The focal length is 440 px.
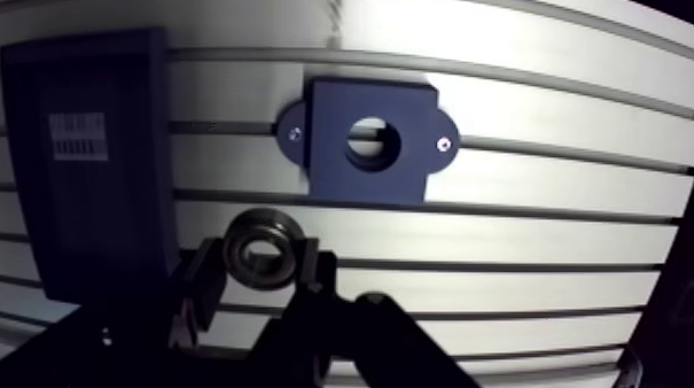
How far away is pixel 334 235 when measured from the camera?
0.318 m

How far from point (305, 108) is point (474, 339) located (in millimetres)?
247

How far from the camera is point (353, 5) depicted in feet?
0.835

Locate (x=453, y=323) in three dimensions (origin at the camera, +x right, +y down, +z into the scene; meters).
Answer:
(0.091, 0.109, 0.356)

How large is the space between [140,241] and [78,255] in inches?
2.57

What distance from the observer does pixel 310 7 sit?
0.834ft

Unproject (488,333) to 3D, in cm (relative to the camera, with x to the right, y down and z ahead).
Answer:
(12.6, 12.3, 36.2)

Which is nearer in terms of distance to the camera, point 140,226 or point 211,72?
point 211,72

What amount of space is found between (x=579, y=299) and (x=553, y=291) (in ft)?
0.112

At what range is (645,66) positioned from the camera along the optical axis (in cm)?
26.9

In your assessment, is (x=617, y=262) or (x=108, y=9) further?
(x=617, y=262)

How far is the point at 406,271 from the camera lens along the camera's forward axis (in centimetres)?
33.3

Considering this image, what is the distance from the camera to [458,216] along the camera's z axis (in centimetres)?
31.5

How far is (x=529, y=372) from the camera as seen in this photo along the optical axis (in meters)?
0.388

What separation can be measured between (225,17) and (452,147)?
168 millimetres

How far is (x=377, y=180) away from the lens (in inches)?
10.80

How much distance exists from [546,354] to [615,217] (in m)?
0.153

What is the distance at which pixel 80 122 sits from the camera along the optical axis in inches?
10.59

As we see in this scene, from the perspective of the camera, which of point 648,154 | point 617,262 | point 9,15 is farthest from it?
point 617,262

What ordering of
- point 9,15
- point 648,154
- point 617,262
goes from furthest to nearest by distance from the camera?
point 617,262
point 648,154
point 9,15

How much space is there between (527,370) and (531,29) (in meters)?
0.317

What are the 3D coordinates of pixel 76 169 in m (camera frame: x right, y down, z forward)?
(-0.201, -0.020, 0.283)

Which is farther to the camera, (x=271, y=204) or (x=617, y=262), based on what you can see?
(x=617, y=262)
